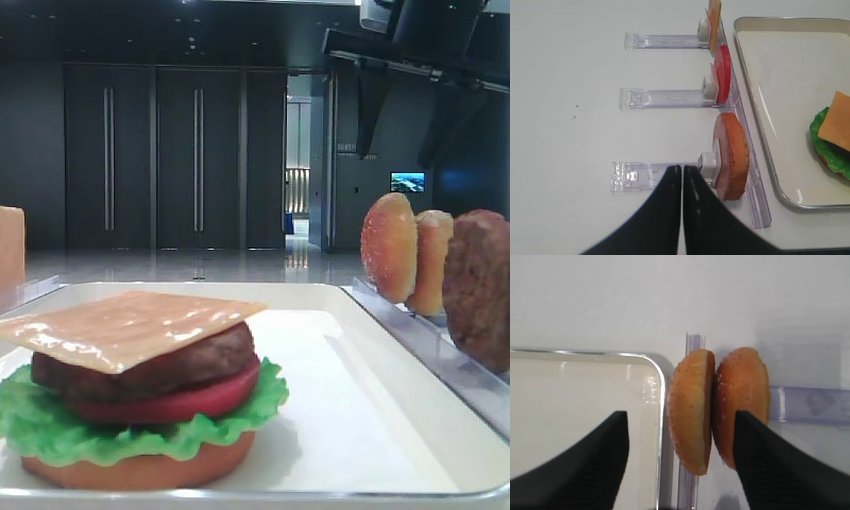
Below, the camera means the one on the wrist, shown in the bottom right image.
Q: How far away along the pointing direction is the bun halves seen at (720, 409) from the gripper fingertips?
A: 54 mm
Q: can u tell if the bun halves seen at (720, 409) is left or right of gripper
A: right
